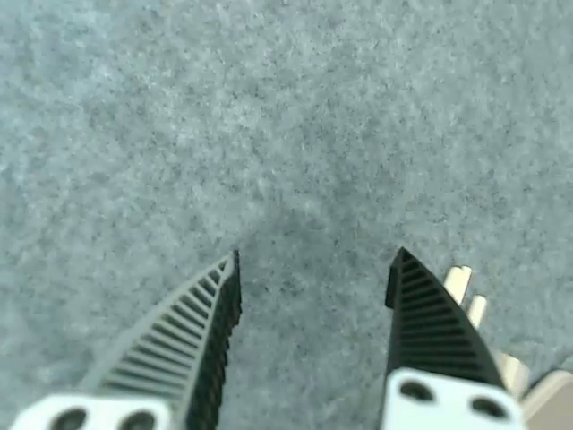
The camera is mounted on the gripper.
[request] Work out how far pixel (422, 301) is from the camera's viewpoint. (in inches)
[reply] 4.0 in, roughly.
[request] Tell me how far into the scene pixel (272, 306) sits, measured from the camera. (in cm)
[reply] Roughly 14.7 cm.
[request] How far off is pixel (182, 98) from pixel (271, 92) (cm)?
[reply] roughly 3.0 cm
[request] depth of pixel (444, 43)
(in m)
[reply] I'd say 0.170 m.
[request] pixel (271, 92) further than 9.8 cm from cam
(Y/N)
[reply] Y
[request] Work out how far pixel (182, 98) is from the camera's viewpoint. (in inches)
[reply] 5.1 in from the camera.
